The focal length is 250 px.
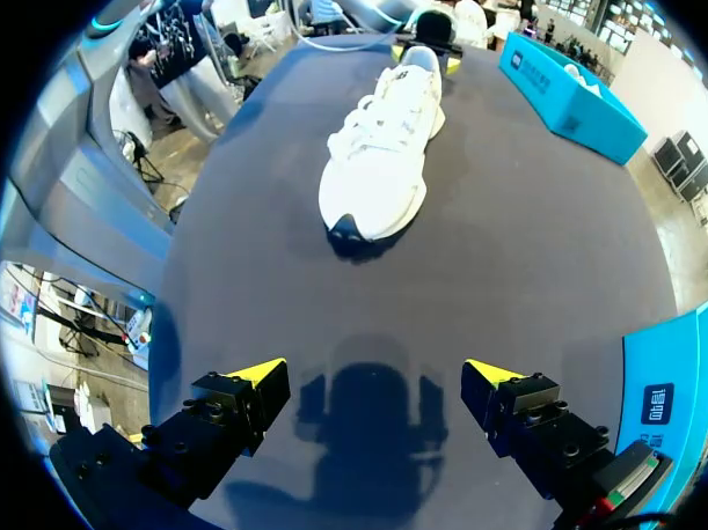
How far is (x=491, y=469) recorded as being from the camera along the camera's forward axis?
0.478ft

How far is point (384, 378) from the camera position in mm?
197

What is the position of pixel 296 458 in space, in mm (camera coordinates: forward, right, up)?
(172, -60, -181)

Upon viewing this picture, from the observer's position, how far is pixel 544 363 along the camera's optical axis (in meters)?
0.180

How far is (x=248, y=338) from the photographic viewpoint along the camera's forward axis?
0.722 feet

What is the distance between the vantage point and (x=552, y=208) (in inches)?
9.80

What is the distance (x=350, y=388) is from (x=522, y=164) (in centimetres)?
37.6

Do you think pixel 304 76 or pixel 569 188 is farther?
pixel 304 76

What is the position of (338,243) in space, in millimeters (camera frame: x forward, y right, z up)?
(251, -16, 22)

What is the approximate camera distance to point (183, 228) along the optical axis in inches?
11.16

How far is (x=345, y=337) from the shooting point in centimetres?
21.4

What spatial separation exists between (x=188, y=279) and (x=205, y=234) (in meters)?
0.062

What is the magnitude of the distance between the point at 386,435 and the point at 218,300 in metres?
0.219

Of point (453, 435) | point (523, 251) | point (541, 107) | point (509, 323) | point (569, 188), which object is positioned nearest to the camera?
point (453, 435)

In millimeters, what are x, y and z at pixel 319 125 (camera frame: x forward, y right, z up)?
(335, -58, 218)

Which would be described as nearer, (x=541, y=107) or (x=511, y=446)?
(x=511, y=446)

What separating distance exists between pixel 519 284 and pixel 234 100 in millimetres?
1974

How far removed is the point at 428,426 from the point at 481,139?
388mm

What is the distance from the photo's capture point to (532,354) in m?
0.187

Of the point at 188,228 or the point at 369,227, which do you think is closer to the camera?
the point at 369,227

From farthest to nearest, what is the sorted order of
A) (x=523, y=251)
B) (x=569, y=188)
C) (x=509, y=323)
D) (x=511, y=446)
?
(x=569, y=188)
(x=523, y=251)
(x=509, y=323)
(x=511, y=446)

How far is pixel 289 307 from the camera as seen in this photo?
0.752 feet

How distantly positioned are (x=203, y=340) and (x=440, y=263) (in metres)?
0.268
